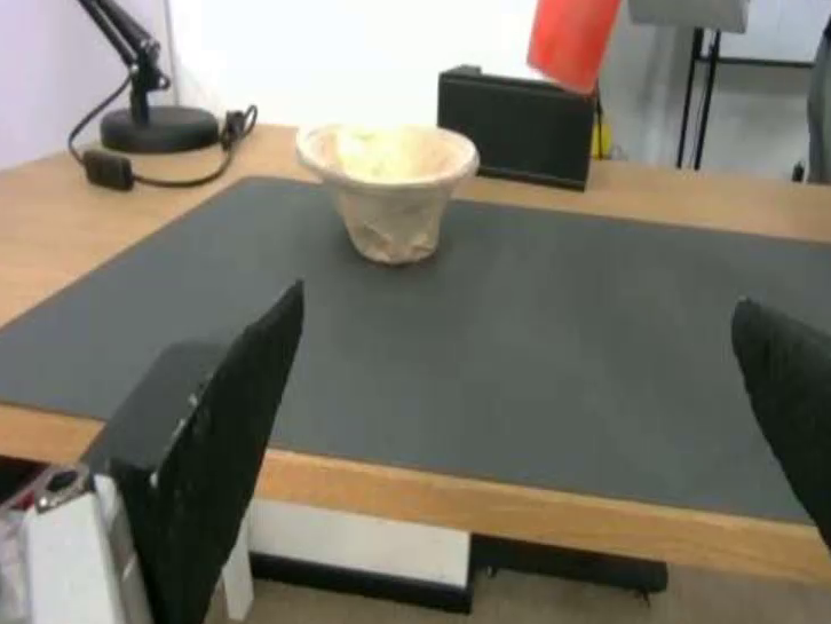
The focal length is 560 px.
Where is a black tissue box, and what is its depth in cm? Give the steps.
Position in the image: (529, 128)
Opposite edges: (437, 113), (590, 139)
Span in the image = sqrt((590 - 437)**2 + (139 - 113)**2) = 155 px
Actual span ~ 19.4 cm
Depth = focal length * actual span / span in the image = 560 * 19.4 / 155 = 70.1 cm
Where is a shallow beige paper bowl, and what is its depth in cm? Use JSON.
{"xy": [380, 197], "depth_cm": 41.4}
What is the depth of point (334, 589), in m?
1.244
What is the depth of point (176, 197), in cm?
57.4
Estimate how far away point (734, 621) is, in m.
1.268
